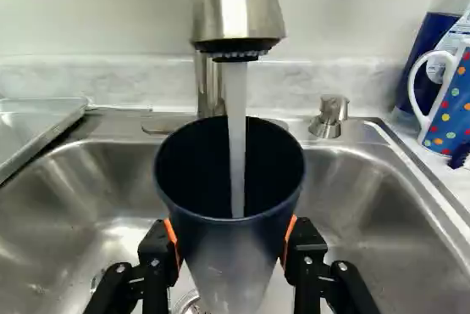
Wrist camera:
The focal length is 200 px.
Q: Please work out how wide the small soap pump is.
A: Approx. 4.0 centimetres.
Q: Is the small soap pump nearer to the camera than the faucet, or the other way round?
A: The faucet.
Q: For this image, determine the depth of the sink.
A: Approx. 30.8 centimetres.
